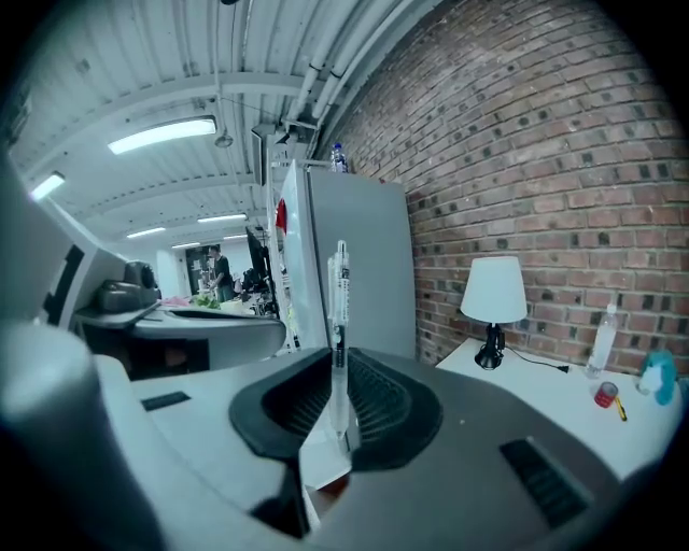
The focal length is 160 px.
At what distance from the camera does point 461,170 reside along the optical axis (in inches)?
20.37

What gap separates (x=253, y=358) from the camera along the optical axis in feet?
0.330

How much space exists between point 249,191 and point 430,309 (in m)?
3.725

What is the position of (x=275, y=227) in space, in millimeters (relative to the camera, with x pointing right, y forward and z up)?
(-440, 989, 271)

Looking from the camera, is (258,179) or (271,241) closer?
(271,241)

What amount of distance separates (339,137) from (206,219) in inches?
143.88

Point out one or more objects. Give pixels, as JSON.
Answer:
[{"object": "slim clear plastic pen", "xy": [341, 301]}]

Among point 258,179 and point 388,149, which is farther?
point 258,179

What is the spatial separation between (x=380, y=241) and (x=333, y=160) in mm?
432

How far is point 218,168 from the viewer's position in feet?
6.400

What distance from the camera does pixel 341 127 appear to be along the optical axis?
124.1 centimetres

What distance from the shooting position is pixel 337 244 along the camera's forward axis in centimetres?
58.5

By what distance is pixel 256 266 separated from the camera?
208.2 centimetres

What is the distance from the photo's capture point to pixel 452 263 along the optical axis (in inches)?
25.19

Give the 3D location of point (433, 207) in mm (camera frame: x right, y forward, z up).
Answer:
(422, 681, 293)

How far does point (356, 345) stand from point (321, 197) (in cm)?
59.6

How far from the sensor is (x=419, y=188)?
2.384 feet

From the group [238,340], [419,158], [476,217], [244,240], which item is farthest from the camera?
[244,240]
